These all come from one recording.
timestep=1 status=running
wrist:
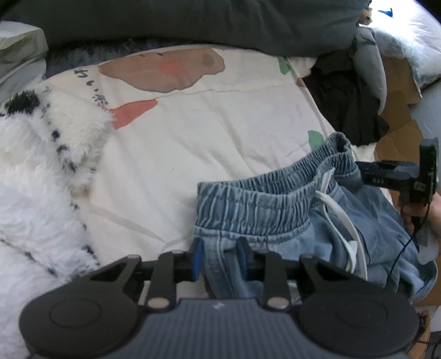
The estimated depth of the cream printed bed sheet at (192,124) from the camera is 19.8 cm.
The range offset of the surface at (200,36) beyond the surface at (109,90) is 7.6 cm.
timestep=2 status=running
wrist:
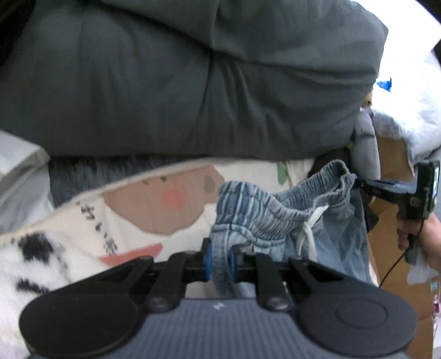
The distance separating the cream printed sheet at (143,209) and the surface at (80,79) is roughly 16.9 cm.
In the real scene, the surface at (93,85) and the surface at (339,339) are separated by 24.6 cm, point to point.
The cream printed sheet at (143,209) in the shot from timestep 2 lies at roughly 24.1 cm from the camera.
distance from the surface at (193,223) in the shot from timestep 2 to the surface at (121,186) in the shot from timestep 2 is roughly 10.7 cm
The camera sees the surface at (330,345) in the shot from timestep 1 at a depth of 3.6 cm.
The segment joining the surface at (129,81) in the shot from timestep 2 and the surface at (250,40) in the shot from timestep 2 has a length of 14.0 cm.
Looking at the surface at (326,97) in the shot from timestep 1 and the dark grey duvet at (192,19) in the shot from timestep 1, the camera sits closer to the dark grey duvet at (192,19) in the shot from timestep 1.
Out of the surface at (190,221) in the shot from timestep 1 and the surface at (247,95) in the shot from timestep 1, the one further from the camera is the surface at (247,95) in the shot from timestep 1.
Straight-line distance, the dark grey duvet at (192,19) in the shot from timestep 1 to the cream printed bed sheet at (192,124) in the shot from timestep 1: 17.3 cm.
